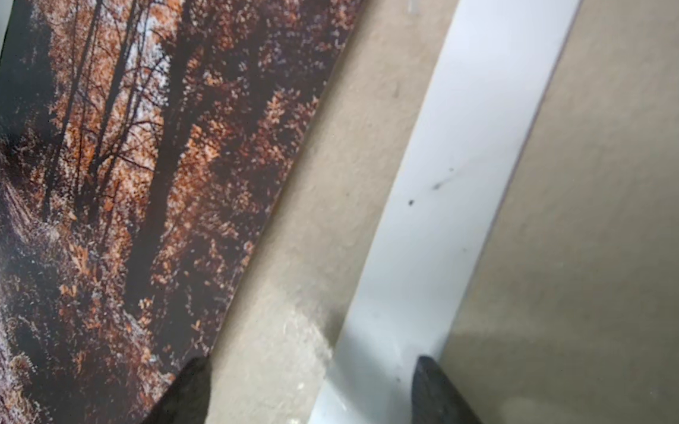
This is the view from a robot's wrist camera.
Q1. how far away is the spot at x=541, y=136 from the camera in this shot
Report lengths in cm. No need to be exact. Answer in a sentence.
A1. The camera is separated from the spot at x=541, y=136 by 9 centimetres.

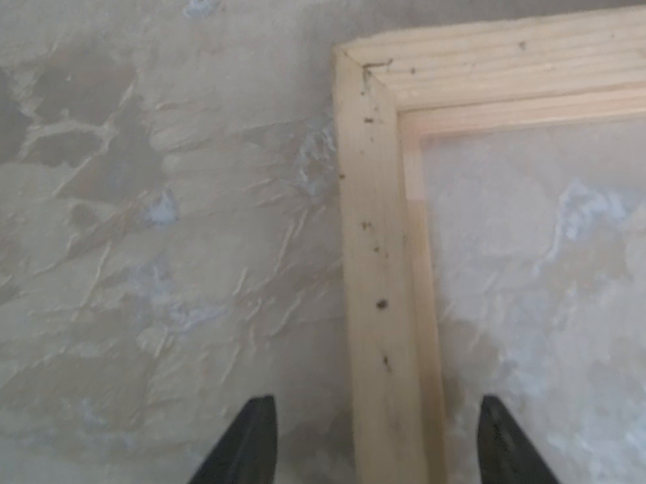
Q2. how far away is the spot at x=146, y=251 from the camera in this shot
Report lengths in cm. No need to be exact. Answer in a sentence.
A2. The camera is separated from the spot at x=146, y=251 by 13 centimetres.

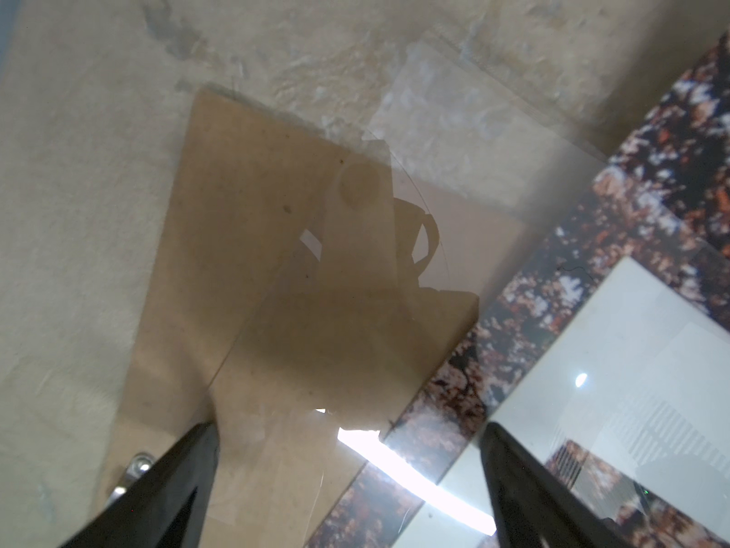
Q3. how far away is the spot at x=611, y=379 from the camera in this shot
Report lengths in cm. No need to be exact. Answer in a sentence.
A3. The camera is separated from the spot at x=611, y=379 by 9 centimetres.

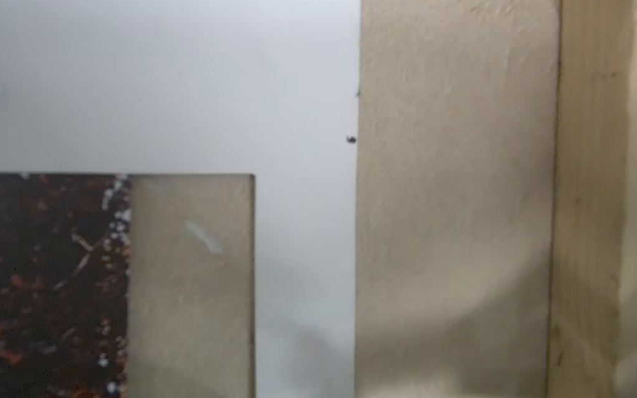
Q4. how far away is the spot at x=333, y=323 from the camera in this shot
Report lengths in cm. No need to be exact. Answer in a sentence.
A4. The camera is separated from the spot at x=333, y=323 by 10 centimetres.

